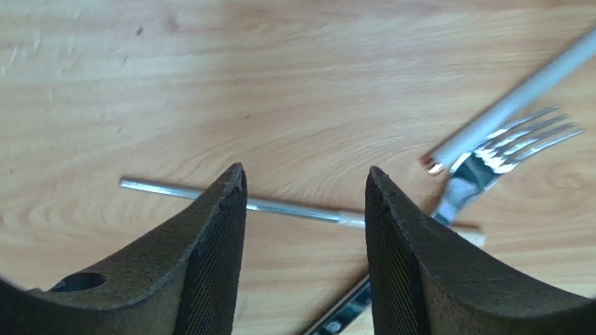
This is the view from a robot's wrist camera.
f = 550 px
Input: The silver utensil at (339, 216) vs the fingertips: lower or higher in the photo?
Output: Lower
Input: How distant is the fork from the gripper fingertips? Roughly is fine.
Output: ~7 inches
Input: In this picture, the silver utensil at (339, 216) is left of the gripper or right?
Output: Right
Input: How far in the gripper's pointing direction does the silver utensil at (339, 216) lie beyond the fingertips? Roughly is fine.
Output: ~2 inches
